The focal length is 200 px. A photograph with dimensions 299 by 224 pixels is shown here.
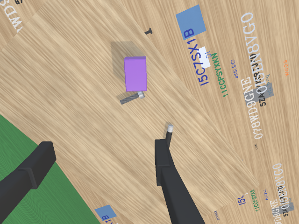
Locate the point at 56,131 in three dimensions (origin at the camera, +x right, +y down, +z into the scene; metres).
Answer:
(-0.161, 0.034, 0.342)

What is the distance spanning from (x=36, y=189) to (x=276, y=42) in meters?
0.82

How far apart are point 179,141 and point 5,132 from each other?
636mm

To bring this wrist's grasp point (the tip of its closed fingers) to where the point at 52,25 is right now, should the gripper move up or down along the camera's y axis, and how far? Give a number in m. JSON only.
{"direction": "up", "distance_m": 0.145}

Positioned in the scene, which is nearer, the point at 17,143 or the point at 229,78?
the point at 229,78

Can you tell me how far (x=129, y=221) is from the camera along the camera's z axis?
0.43m

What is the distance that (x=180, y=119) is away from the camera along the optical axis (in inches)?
13.30

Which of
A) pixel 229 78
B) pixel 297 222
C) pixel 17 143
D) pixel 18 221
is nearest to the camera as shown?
pixel 229 78

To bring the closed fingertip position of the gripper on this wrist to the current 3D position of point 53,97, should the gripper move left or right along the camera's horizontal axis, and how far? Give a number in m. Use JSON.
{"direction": "left", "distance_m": 0.126}

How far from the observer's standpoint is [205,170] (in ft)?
1.25

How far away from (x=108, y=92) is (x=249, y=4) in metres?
0.24

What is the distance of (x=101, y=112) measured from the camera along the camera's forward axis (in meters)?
0.33

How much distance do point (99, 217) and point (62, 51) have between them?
34.2 centimetres

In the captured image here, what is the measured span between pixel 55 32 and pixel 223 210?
0.46m

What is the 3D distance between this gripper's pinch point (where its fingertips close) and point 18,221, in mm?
683

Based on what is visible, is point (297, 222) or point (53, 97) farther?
point (297, 222)

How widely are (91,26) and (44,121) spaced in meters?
0.17

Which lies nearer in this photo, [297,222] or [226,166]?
[226,166]

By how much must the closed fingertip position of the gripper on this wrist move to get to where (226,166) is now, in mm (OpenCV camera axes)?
(174, 80, 254)

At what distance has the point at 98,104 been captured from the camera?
1.064ft

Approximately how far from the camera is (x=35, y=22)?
27.6 cm

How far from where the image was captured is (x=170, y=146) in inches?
14.11

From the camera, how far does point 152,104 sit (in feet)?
1.07

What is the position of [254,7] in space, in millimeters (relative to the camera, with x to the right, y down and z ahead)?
(147, -145, 276)

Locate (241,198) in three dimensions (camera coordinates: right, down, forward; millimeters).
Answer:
(190, 181, 411)

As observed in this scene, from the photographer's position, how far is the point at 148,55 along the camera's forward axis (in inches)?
11.69

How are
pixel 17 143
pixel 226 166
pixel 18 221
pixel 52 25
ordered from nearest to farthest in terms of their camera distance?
pixel 52 25, pixel 226 166, pixel 18 221, pixel 17 143
